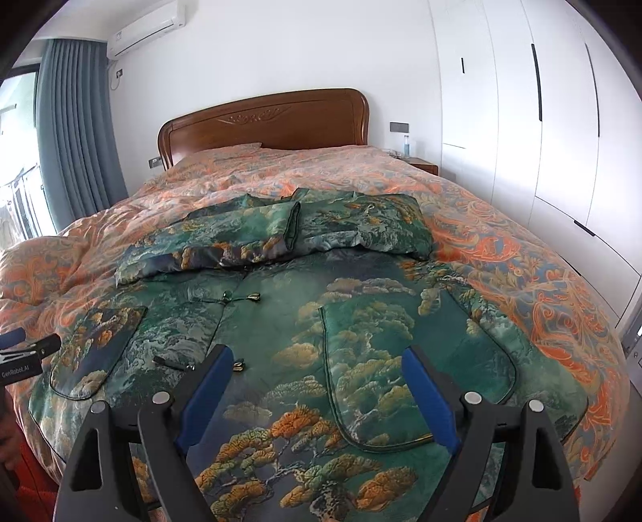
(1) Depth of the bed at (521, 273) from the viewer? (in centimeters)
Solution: 26.5
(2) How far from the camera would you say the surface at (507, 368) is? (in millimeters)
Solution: 137
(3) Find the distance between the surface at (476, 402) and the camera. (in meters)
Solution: 0.063
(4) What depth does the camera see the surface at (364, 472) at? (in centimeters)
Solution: 10.8
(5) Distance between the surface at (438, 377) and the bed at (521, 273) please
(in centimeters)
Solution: 31.2
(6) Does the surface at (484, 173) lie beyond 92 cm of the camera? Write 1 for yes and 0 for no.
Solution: 1
